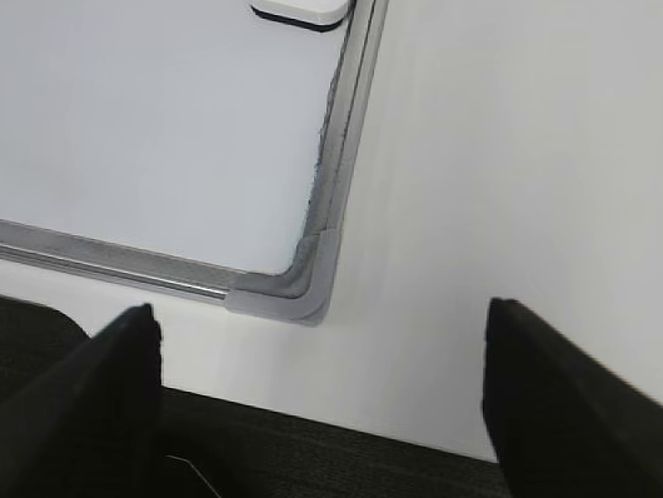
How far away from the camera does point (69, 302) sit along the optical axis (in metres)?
0.283

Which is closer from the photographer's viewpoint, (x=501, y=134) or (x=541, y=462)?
(x=541, y=462)

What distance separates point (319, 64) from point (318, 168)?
0.199ft

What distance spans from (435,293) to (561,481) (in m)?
0.203

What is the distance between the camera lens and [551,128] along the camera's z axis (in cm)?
32.0

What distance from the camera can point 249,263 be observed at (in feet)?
0.930

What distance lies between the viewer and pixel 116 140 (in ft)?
1.001

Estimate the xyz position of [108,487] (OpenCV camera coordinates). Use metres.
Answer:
(-0.034, 0.036, 0.096)

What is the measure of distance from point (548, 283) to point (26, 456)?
26.2 cm

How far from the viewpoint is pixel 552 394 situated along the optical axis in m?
0.092

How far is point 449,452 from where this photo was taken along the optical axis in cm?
28.0

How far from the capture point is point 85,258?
283 mm

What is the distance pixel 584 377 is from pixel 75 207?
260 mm

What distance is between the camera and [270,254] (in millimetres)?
285

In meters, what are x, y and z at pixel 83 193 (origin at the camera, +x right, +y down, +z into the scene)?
(-0.120, -0.027, 0.296)

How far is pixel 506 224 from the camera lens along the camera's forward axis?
0.303 m

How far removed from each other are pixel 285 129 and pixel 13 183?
0.134 metres

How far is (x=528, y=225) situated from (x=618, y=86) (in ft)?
0.319

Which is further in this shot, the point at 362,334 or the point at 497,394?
the point at 362,334

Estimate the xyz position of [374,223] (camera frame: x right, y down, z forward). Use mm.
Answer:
(21, -13, 302)

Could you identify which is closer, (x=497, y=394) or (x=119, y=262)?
(x=497, y=394)
